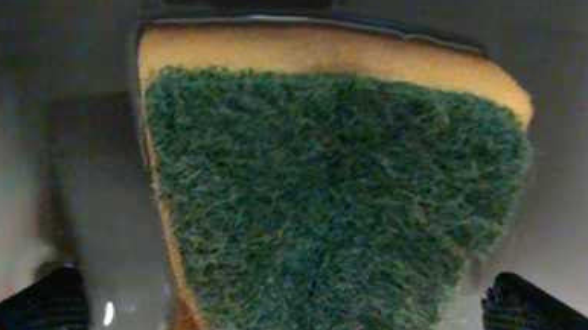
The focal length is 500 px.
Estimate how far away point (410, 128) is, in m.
0.075
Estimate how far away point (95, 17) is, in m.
0.082
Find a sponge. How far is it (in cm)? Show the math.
Position in the image: (338, 149)
Endpoints: (158, 209), (511, 207)
Span in the image = sqrt((511 - 158)^2 + (209 - 207)^2) = 353 px
Actual span ≈ 5.7 cm
Depth = focal length * actual span / span in the image = 500 * 5.7 / 353 = 8.1 cm
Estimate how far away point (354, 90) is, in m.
0.073
